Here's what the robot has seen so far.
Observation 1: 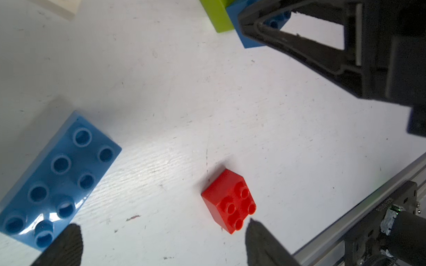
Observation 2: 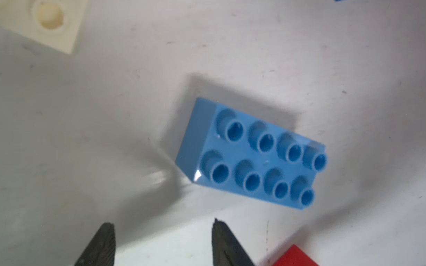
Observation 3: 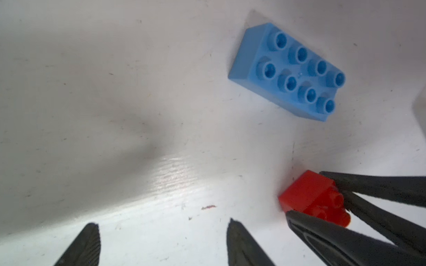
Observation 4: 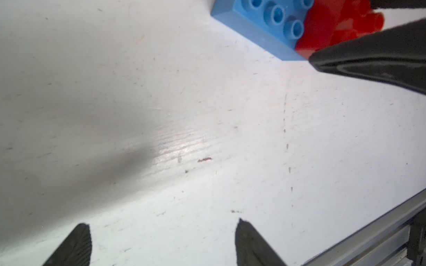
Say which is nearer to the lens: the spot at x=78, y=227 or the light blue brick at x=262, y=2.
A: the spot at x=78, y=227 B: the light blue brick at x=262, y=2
A
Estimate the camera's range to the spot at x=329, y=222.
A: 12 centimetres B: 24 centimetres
B
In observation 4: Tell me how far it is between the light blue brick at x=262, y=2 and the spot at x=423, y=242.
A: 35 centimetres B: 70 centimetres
A
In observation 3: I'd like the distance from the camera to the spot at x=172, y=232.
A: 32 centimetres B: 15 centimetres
B
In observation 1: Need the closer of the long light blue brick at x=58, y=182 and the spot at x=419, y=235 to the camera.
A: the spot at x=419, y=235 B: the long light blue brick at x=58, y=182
B
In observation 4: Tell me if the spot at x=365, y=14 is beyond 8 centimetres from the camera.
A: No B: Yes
B
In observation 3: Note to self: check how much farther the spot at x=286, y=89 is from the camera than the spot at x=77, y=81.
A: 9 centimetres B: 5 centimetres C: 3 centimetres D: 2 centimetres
C
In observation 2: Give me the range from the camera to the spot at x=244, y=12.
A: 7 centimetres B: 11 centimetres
B
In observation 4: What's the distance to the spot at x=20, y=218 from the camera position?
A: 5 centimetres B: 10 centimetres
B
